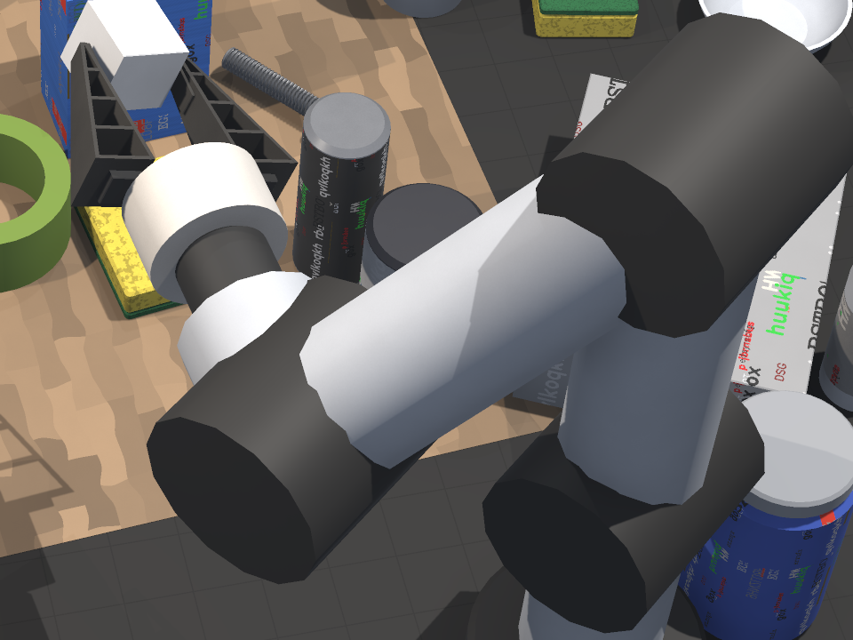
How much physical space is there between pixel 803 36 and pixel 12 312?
0.583 metres

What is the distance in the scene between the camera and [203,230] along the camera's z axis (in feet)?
5.335

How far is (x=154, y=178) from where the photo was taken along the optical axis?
1637 millimetres

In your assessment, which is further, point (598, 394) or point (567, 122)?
point (567, 122)

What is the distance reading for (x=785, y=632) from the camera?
1.849 m

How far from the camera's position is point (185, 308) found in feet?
6.492

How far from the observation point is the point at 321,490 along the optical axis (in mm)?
1524

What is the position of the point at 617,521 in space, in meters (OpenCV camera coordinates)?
(0.098, 0.103, 1.623)

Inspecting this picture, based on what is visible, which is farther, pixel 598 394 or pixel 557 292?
pixel 598 394

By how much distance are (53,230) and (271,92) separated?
0.195 metres

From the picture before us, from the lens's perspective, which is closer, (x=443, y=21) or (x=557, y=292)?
(x=557, y=292)

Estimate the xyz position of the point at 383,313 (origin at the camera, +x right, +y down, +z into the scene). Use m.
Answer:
(-0.021, -0.003, 1.523)

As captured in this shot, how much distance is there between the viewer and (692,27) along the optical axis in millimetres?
1506

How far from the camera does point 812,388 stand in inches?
78.10

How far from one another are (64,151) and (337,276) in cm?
20.7

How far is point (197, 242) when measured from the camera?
1.624m

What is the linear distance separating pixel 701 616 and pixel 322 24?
522mm
